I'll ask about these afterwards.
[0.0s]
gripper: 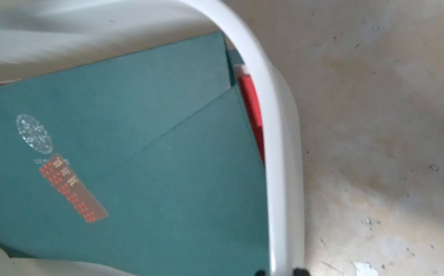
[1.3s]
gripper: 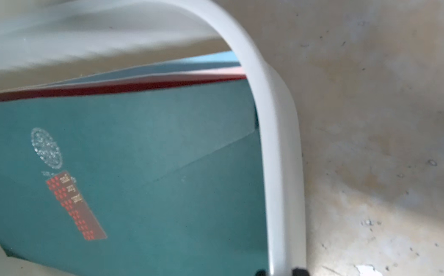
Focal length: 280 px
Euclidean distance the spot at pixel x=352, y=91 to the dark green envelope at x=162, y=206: 11 cm.
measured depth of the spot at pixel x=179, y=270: 16 cm.
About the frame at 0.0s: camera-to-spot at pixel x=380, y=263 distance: 13 cm.
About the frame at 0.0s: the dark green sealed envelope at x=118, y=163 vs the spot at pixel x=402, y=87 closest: The spot at pixel x=402, y=87.
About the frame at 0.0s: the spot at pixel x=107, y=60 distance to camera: 14 cm.
